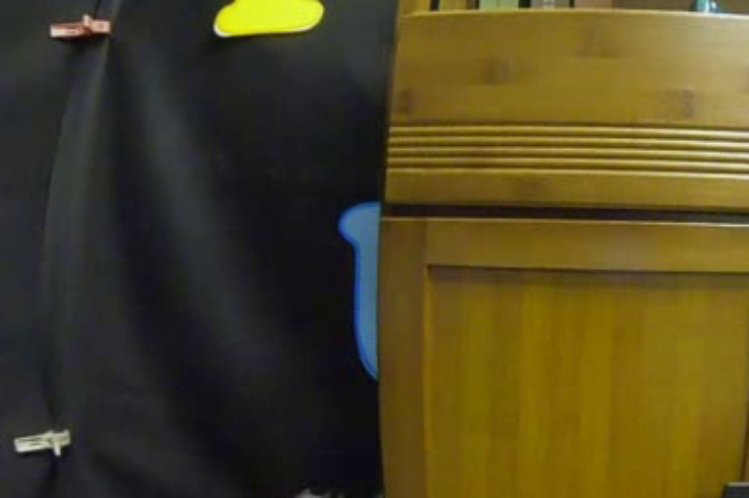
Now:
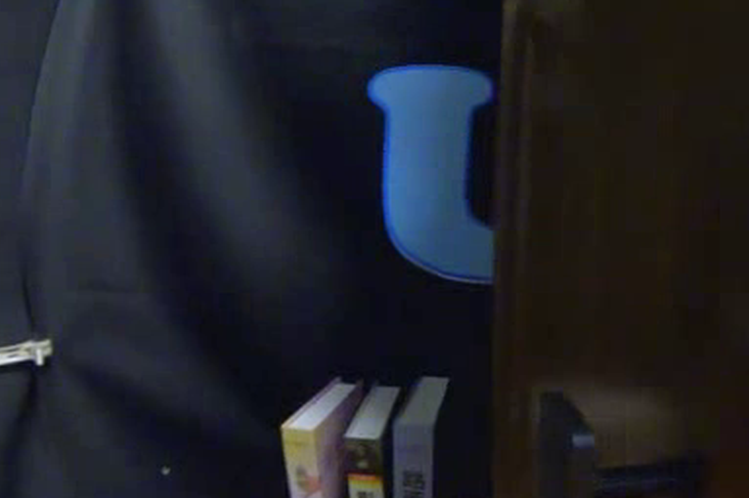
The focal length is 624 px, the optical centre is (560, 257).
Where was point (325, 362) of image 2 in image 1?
[311, 470]
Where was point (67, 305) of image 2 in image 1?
[82, 402]
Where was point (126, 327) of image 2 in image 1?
[135, 424]
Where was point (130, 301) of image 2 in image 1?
[138, 403]
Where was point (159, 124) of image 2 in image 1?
[156, 246]
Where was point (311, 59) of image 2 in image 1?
[288, 193]
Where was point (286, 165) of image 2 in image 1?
[269, 290]
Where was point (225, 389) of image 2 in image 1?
[225, 483]
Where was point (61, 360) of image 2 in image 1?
[79, 449]
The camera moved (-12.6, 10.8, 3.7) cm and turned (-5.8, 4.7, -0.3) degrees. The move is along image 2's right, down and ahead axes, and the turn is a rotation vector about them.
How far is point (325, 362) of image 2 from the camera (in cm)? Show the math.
Match in image 1: (311, 470)
Lens distortion: too large to triangulate
Estimated depth: about 81.1 cm
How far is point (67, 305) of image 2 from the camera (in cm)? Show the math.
Match in image 1: (82, 402)
Lens distortion: too large to triangulate
Estimated depth: about 68.1 cm
